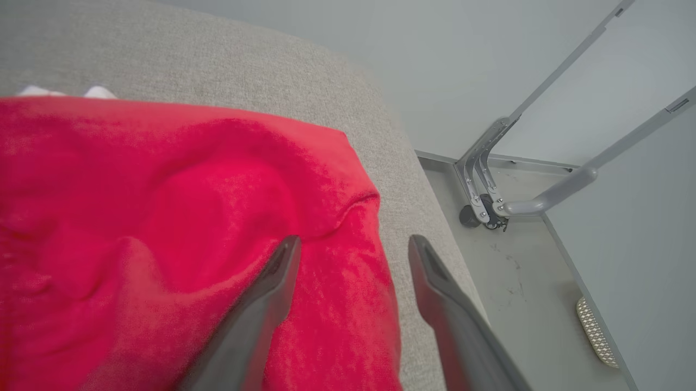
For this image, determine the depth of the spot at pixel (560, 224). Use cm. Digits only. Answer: 71.6
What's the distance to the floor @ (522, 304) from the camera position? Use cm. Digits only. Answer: 67.4
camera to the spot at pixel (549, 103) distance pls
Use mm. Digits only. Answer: 651
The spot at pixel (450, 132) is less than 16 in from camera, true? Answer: No
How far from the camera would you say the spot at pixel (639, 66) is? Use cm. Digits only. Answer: 58.1
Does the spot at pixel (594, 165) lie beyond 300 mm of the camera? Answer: Yes
